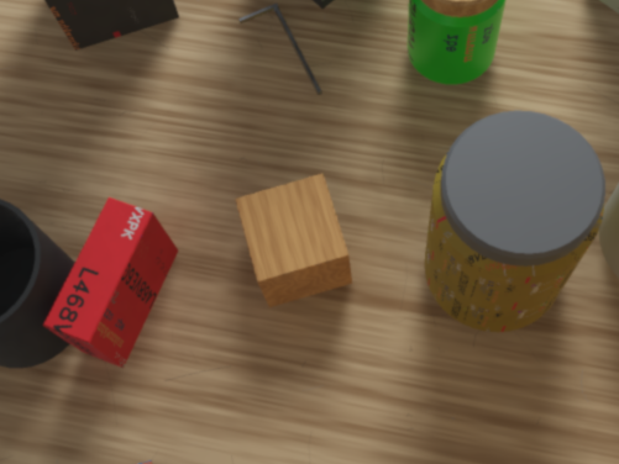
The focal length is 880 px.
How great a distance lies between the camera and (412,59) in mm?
594

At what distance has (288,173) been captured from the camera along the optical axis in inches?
22.99

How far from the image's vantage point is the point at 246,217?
1.693ft

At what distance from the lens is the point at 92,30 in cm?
61.6

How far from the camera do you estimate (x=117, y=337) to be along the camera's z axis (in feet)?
1.71

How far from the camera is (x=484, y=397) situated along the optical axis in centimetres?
52.2

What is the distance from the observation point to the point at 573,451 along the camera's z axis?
1.663ft

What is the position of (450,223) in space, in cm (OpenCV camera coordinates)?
(6.9, -0.4, 43.0)

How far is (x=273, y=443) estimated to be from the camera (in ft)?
1.72

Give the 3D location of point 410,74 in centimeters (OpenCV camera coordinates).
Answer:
(7.0, -10.9, 60.2)

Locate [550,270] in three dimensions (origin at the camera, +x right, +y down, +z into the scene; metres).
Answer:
(0.117, 0.019, 0.425)

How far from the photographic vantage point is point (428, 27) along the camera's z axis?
1.769 feet
